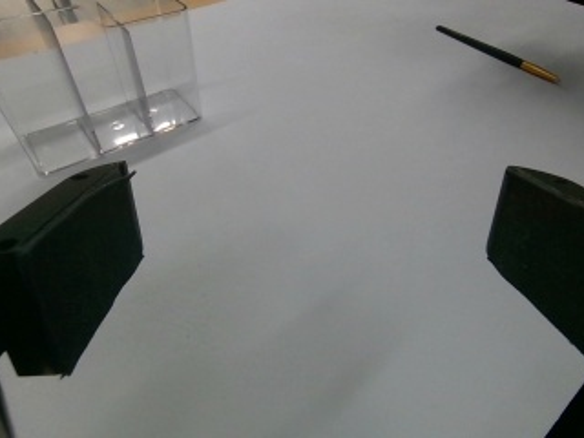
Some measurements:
Q: Distance of the organiser at [88, 83] from camera < 10 cm?
A: no
Q: Tell me the distance between the camera and the spot at pixel [522, 261].
A: 8.4 cm
Q: Is the brush at [497, 55] more than 17 cm from where the picture was taken?
A: yes
Q: More than 18 cm between the camera and the spot at pixel [579, 239]?
A: no
Q: Work out how far the spot at pixel [557, 216] is from the camera's viewpoint.
A: 7.5 cm
Q: Say which is nearer to the lens: the spot at pixel [123, 146] or the spot at pixel [347, 285].
A: the spot at pixel [347, 285]
